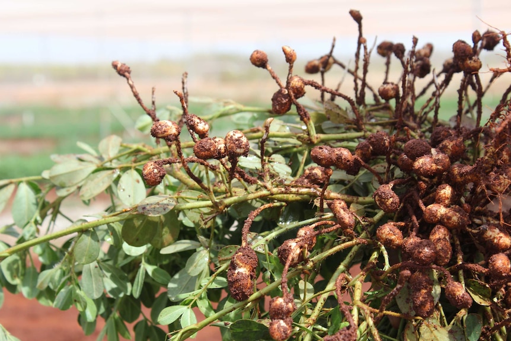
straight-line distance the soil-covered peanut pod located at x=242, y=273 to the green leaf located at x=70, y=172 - 222 mm
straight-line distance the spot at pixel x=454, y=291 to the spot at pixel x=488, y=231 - 46 mm
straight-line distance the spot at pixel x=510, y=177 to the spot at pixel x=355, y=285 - 112 mm
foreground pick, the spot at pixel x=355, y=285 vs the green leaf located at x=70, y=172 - the spot at pixel x=355, y=285
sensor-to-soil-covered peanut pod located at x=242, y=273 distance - 480 mm
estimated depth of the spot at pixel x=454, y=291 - 481 mm
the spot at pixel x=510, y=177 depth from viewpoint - 508 mm
